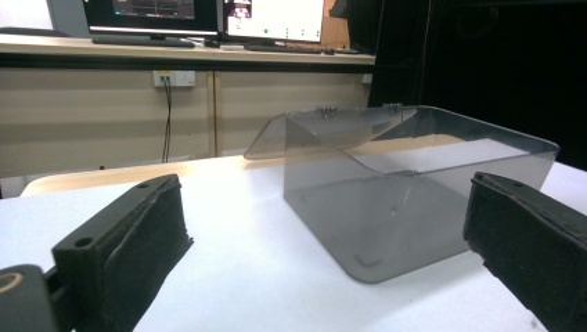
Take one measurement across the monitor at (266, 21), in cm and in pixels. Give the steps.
Real size ≈ 58.4 cm
Edges: (224, 21), (321, 21)
Size in pixels = 321 - 224 = 97 px
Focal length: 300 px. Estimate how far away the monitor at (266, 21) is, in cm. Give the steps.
Distance from the camera = focal length × real size / size in pixels = 300 × 58.4 / 97 = 180.6 cm
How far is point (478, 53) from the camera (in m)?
1.268
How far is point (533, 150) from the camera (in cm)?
29.5
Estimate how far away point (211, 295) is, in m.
0.219
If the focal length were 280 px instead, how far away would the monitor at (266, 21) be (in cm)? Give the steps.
Distance from the camera = focal length × real size / size in pixels = 280 × 58.4 / 97 = 168.6 cm
